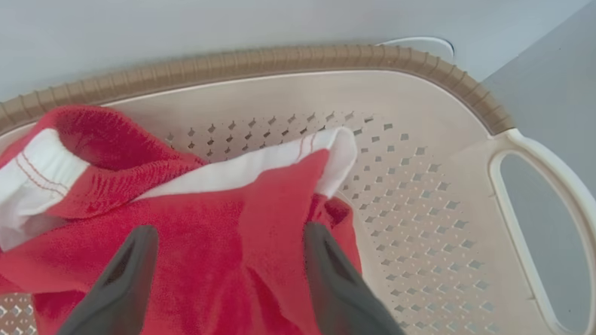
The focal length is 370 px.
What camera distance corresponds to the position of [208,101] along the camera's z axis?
0.772 feet

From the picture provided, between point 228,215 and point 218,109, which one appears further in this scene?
point 218,109

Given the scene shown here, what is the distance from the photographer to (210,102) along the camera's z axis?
236 millimetres

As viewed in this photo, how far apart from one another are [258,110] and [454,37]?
5.00 inches

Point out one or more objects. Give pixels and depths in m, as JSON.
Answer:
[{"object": "red cloth", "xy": [215, 333], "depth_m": 0.146}, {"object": "basket", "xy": [215, 65], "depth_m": 0.212}]

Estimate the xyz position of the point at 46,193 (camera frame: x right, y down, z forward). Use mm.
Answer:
(-121, 12, 157)

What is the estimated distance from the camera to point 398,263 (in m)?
0.286

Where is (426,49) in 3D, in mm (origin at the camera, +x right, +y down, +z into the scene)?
(80, -74, 255)

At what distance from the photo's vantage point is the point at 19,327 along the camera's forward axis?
0.606 ft

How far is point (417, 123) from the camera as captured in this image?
256 mm

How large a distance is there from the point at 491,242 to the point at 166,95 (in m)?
0.212

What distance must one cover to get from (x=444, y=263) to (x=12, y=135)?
0.891 ft

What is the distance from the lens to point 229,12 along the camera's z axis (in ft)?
0.639

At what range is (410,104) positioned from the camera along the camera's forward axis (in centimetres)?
25.0

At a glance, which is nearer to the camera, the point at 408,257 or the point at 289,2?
the point at 289,2

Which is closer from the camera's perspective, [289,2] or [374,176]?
[289,2]

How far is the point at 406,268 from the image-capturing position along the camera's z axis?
0.918ft

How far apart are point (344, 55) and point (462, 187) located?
4.32 inches
